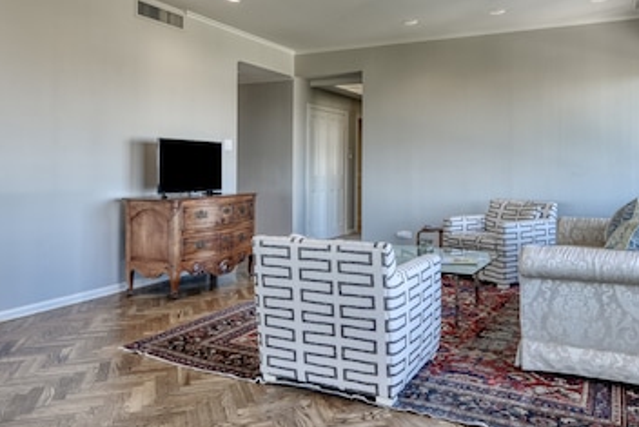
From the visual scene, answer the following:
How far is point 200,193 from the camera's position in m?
5.37

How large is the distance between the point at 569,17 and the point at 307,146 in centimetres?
381

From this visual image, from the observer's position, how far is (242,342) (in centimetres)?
363

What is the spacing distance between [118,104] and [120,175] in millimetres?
657

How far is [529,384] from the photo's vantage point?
284cm

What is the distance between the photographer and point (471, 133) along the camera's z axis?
20.2ft

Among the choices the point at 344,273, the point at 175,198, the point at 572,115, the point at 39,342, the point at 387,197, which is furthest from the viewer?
the point at 387,197

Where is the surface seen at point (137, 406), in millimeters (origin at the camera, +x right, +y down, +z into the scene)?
(-899, 935, 2732)

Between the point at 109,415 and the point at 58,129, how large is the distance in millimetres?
2628

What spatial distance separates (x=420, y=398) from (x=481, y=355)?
2.48 feet

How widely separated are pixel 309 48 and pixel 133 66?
9.10 ft

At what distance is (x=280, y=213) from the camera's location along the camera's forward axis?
24.5 feet

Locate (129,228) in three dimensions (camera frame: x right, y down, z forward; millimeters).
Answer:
(-1720, 105, 4828)

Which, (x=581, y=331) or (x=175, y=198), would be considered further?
(x=175, y=198)

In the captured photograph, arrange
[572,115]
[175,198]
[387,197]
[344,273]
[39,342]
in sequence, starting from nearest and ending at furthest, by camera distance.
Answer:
[344,273], [39,342], [175,198], [572,115], [387,197]

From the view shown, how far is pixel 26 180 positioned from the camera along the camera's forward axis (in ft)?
13.6

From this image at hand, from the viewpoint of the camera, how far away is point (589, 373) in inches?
111

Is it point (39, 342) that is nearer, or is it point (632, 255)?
point (632, 255)

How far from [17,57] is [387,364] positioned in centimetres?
356

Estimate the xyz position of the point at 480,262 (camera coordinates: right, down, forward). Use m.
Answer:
(1.14, 0.33, 3.67)

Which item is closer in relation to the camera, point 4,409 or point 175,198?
point 4,409

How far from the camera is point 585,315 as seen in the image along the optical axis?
2766mm

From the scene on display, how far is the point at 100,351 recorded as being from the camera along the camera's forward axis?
349 centimetres
